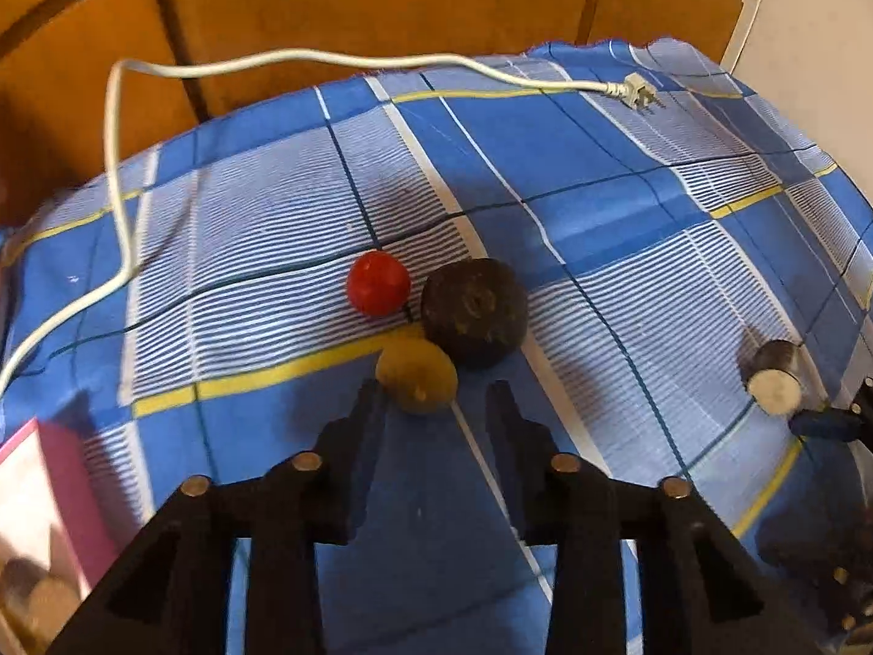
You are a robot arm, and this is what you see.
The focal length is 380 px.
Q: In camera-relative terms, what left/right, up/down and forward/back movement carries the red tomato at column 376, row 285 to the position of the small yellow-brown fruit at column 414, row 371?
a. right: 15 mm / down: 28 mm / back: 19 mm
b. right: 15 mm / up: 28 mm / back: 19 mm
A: a
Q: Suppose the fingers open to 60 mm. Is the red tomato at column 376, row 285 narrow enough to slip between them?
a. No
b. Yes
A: b
